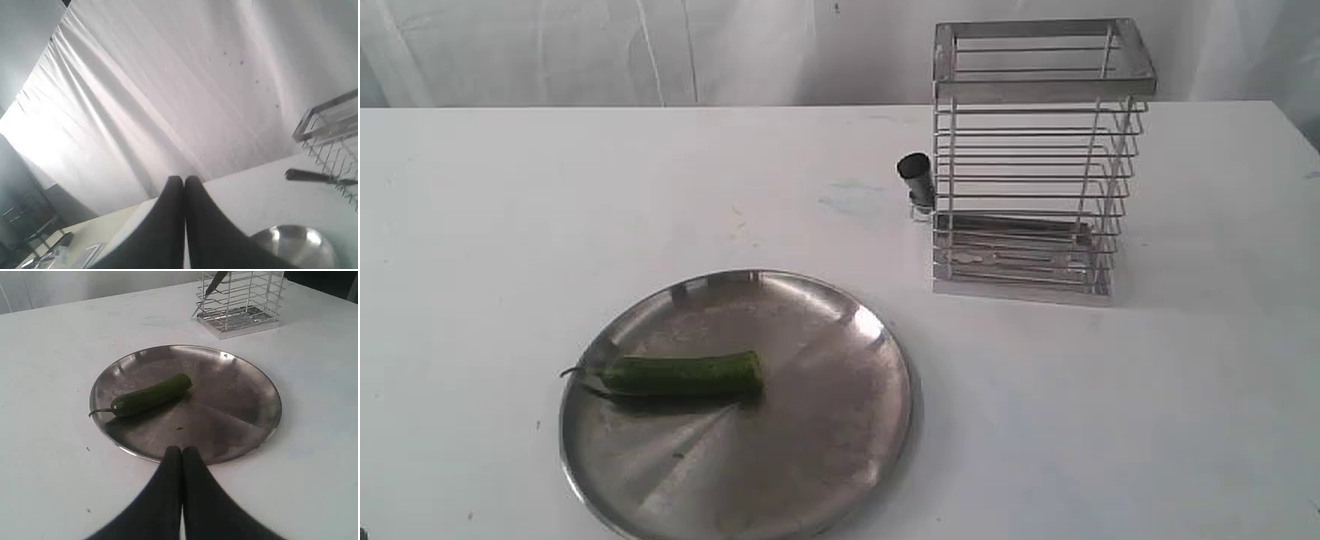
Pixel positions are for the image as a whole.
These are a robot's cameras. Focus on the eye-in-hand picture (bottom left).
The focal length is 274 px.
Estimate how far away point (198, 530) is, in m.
0.062
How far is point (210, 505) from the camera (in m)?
0.074
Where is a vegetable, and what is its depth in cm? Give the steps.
Pixel: (152, 396)
Opposite edges: (109, 412), (190, 381)
Size in pixels = sqrt((190 - 109)^2 + (412 - 381)^2) = 87 px
Actual size: about 11.9 cm
Depth = focal length * actual size / size in pixels = 274 * 11.9 / 87 = 37.5 cm
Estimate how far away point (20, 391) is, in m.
0.399
